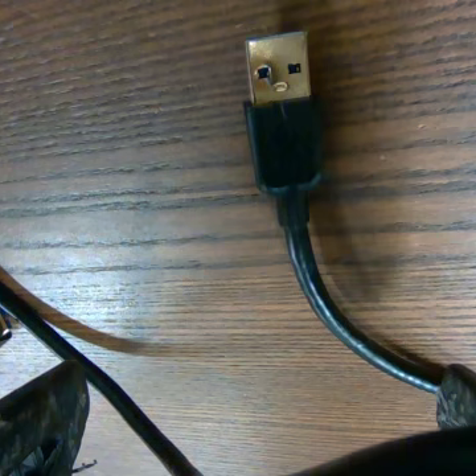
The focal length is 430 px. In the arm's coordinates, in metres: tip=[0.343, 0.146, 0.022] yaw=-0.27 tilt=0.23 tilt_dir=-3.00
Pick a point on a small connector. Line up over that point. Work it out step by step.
Small connector: at (280, 107)
Going straight down, the gripper lands at: (288, 301)
Error right in the image ≈ -0.001 m
Error up in the image ≈ 0.057 m
Image right, in the arm's axes = (cos(yaw), sin(yaw)) = (cos(-0.27), sin(-0.27)) = (0.964, -0.267)
Image up, in the arm's axes = (-sin(yaw), cos(yaw)) = (0.267, 0.964)
Move = error right * image right + error up * image up = -0.001 * (0.964, -0.267) + 0.057 * (0.267, 0.964) = (0.014, 0.055) m
Target = tip + move = (0.343, 0.146) + (0.014, 0.055) = (0.357, 0.201) m
Distance to move = sqrt(0.014^2 + 0.055^2) = 0.057 m
Lined up already (within 0.02 m)? 0.057 >= 0.02, so no
